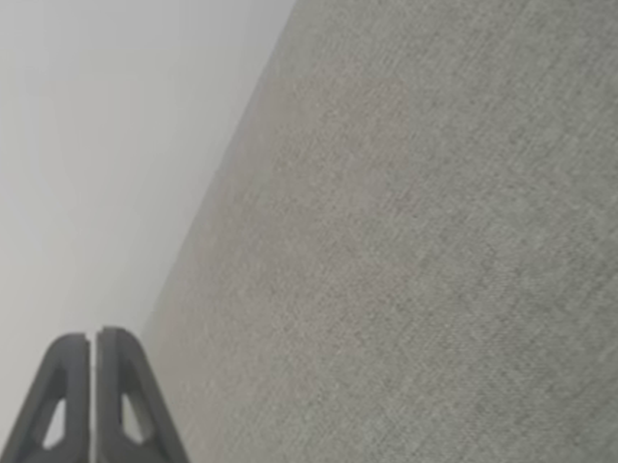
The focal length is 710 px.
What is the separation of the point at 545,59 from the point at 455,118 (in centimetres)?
3.2

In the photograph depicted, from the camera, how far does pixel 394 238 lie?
0.826 ft

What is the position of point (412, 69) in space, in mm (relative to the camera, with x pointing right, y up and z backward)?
(34, 56, -271)

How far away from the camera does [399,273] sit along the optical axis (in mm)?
246

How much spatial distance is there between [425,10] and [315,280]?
0.343ft

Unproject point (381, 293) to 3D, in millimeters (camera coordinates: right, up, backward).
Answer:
(22, -21, -251)

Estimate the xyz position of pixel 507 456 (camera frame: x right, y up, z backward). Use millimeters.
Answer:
(47, -56, -198)

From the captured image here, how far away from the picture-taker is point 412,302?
0.24 metres

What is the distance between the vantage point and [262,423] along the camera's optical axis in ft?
0.96

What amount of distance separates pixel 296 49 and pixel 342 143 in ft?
0.29

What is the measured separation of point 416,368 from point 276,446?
0.08 metres

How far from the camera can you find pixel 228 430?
1.038 ft

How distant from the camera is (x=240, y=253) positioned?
0.36m

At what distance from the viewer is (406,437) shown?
225 mm

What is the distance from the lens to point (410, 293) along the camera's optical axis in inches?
9.41

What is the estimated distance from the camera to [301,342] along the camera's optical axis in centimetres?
28.5
